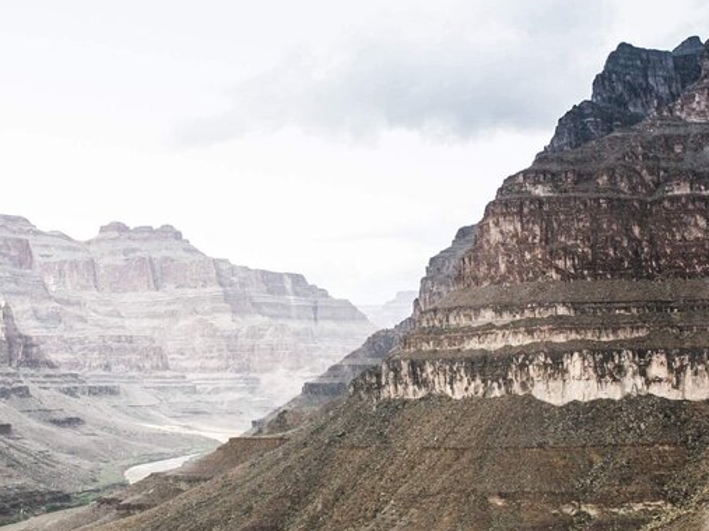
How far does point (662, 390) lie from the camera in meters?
57.2

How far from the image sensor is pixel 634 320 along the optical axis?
202 feet

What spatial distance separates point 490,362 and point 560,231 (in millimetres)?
12909

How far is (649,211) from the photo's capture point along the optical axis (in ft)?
225

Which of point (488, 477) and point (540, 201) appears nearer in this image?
point (488, 477)

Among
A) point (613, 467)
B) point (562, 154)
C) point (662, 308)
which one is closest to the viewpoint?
point (613, 467)

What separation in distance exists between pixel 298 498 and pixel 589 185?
3336 cm

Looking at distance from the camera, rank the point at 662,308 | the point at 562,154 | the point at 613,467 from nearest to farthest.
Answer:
the point at 613,467 < the point at 662,308 < the point at 562,154

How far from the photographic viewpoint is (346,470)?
61.0 metres

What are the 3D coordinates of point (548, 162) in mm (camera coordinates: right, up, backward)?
(16714, 8973, -77092)

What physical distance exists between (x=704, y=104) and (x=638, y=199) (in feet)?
50.2

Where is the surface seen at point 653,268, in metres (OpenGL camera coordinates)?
(22.03, -0.10, -66.88)

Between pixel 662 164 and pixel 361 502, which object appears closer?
pixel 361 502

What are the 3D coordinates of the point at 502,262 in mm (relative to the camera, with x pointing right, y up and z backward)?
(11893, 437, -72690)

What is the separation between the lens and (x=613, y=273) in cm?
6775

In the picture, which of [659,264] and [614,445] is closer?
[614,445]

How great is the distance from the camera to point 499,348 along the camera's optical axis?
65.2 metres

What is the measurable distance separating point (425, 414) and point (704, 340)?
19.1 metres

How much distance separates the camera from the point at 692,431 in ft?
175

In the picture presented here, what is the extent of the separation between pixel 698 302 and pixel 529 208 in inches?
595

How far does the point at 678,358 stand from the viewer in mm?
56991

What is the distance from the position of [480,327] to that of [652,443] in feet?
57.8

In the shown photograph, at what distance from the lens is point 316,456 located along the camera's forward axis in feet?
212
